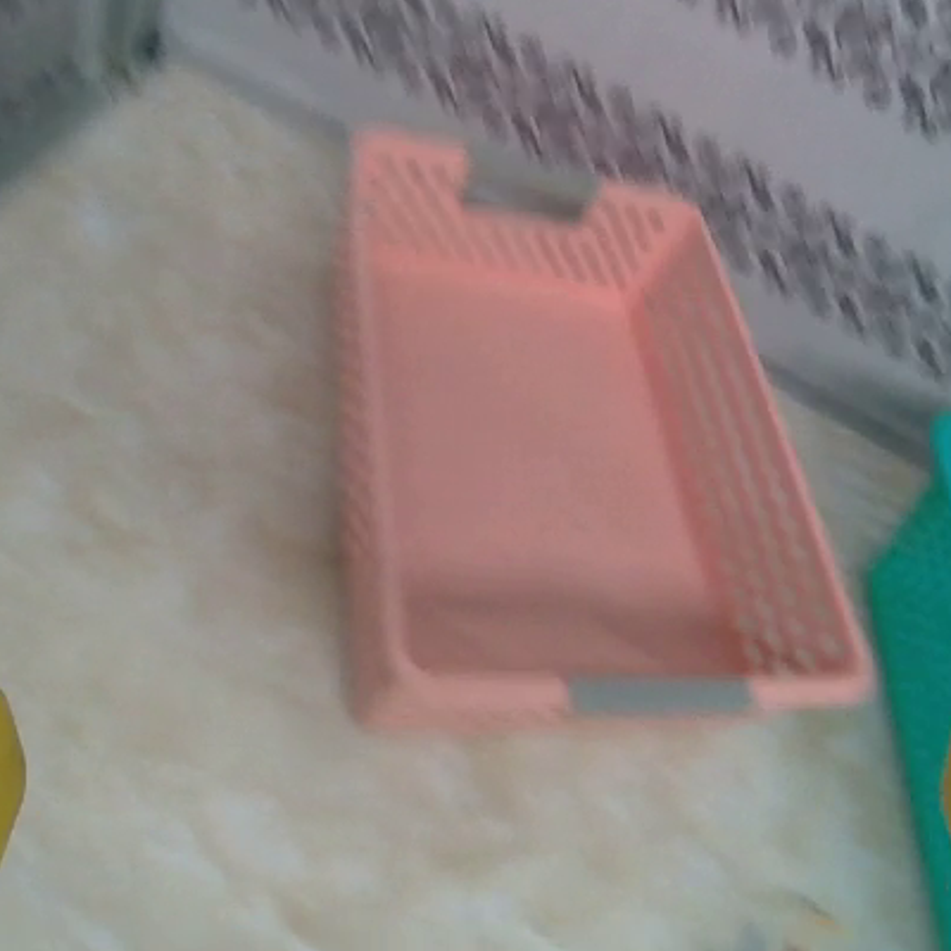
Compared with the jaws, the pink basket located at x=583, y=533 is off to the right.
In the pointing direction, the distance still to close between the jaws and the pink basket located at x=583, y=533 is 12.8in.
